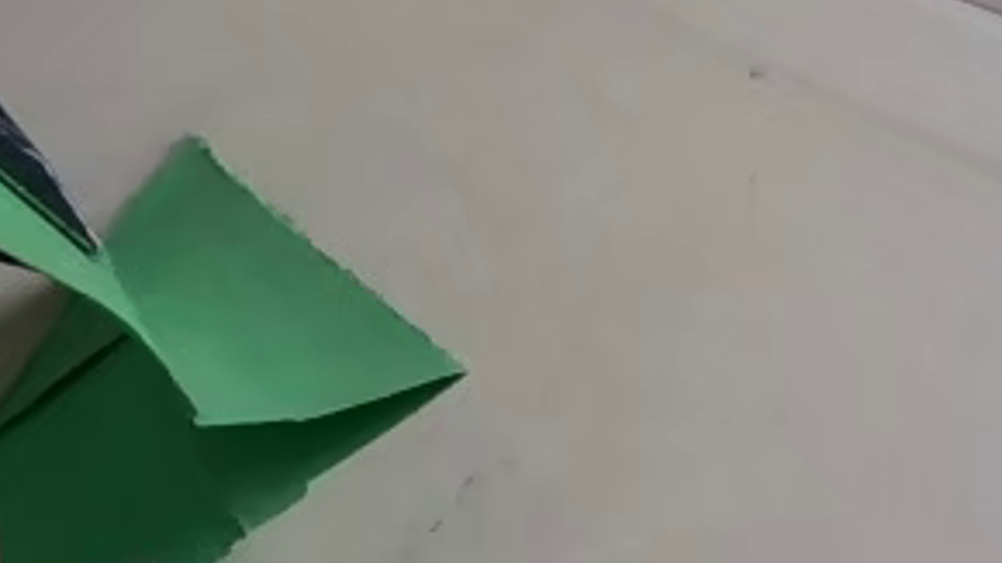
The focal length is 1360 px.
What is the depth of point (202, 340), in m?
0.225
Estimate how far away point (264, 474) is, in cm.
19.7
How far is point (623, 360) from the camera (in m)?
0.233
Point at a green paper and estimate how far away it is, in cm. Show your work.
Pixel: (222, 364)
Endpoints: (27, 370), (437, 346)
Size in the image = √((437 − 27)² + (370 − 346)²) = 411 px
Physical size ≈ 7.2 cm
Distance = focal length × physical size / size in the image = 1360 × 7.2 / 411 = 23.8 cm
